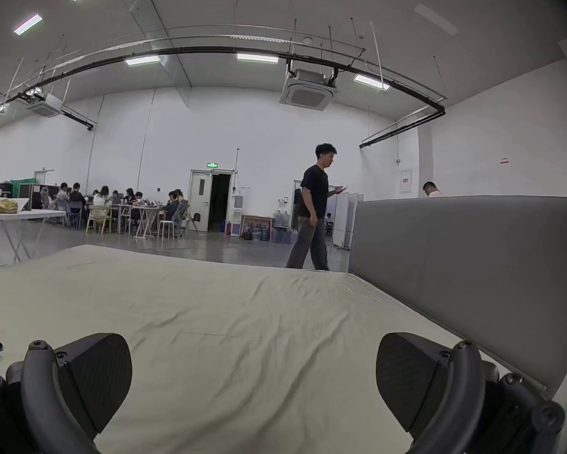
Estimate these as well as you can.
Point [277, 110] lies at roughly 24.1 ft from the camera.
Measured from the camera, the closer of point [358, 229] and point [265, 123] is point [358, 229].
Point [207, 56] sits 16.4 ft from the camera.
